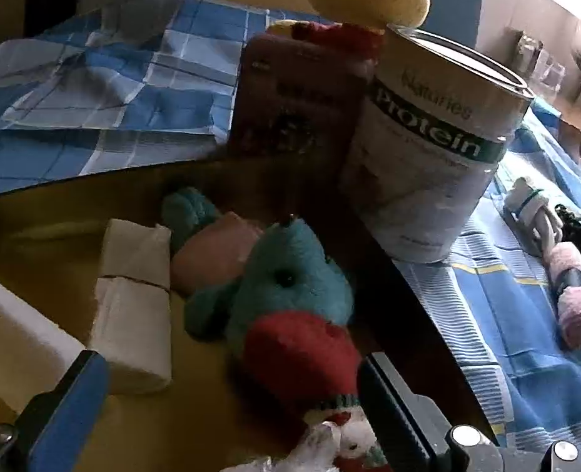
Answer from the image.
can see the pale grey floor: no
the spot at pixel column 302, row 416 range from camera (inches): 6
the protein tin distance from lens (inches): 10
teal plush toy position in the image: column 284, row 289
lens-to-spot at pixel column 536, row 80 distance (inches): 49
